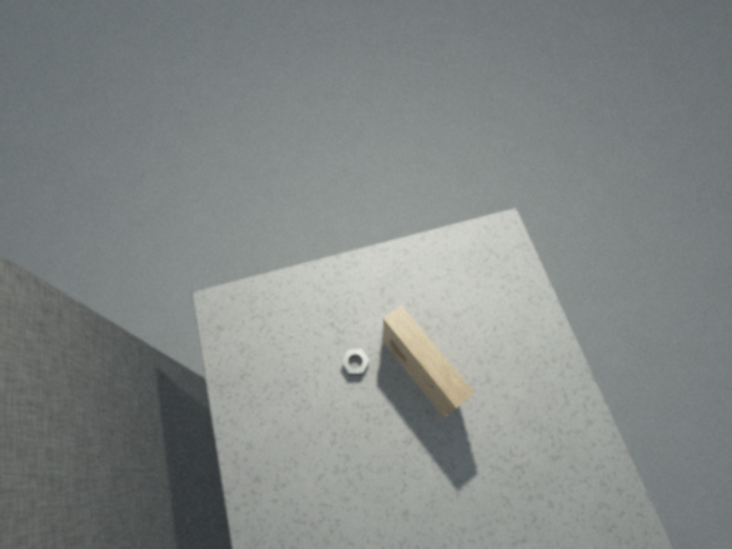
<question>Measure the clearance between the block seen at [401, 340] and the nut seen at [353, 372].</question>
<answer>4 cm</answer>
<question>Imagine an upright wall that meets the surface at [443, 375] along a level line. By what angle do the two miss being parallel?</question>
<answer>89°</answer>
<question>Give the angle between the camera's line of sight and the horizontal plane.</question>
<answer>67°</answer>
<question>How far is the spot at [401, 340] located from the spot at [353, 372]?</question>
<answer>12 cm</answer>
